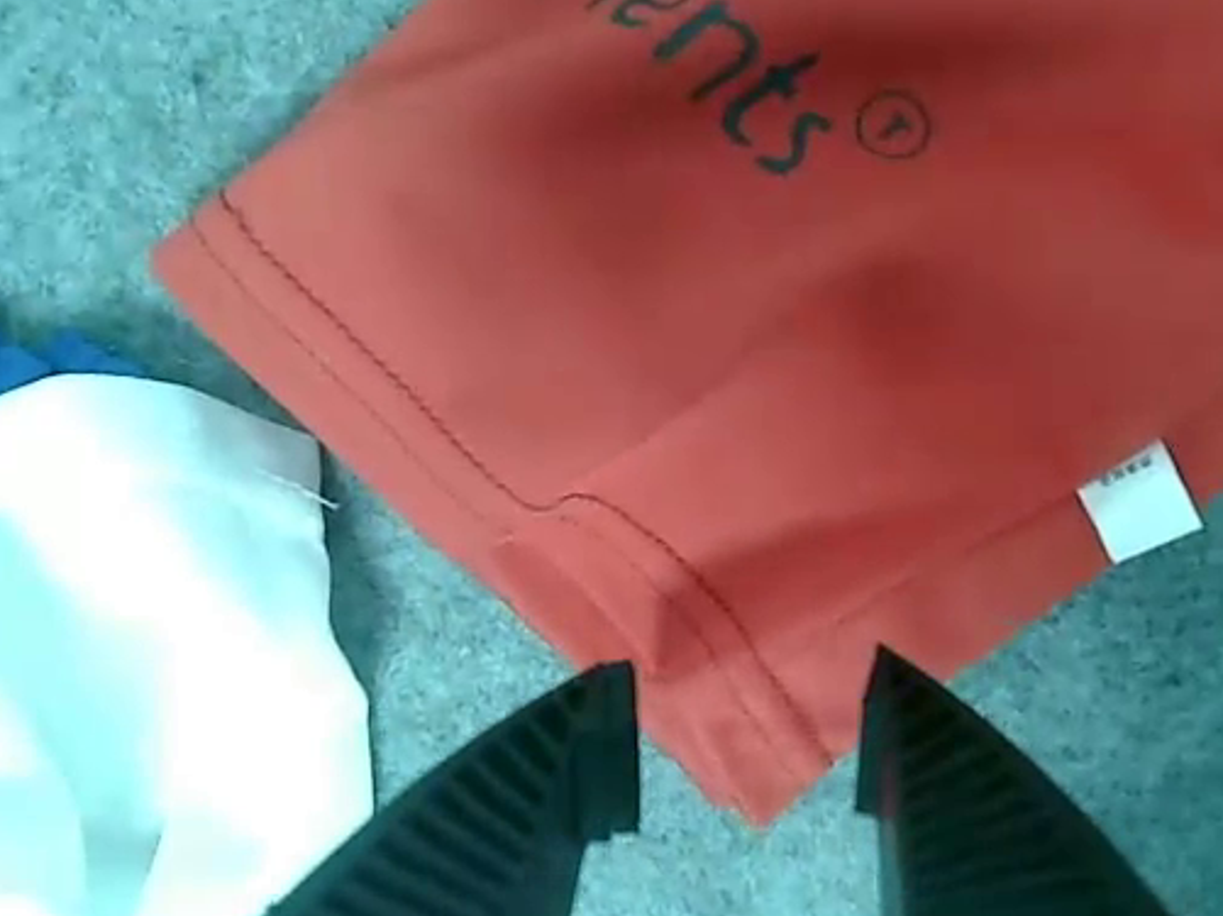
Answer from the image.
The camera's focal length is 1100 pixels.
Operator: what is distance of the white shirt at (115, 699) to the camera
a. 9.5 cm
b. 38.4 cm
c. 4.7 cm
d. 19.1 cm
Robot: d
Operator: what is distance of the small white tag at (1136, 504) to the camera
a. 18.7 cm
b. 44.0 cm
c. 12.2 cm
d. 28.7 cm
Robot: a
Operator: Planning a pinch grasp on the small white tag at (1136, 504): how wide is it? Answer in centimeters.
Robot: 1.6 cm
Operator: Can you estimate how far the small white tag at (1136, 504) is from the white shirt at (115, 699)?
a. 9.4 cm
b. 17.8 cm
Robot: b
